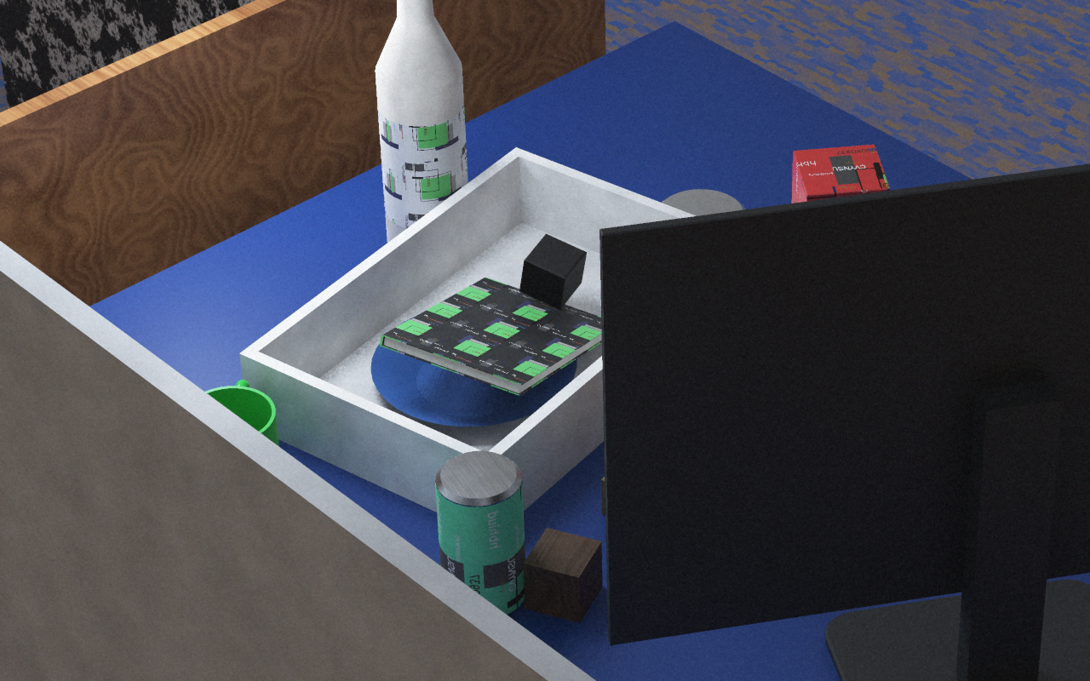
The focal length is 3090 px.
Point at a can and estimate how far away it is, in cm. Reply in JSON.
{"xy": [483, 525], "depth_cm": 233.4}
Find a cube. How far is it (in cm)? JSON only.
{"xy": [553, 271], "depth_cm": 264.7}
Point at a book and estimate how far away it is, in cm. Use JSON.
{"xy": [497, 336], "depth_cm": 259.0}
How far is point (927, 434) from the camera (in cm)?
217.3
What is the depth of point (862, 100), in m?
4.61
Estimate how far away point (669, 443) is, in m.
2.13
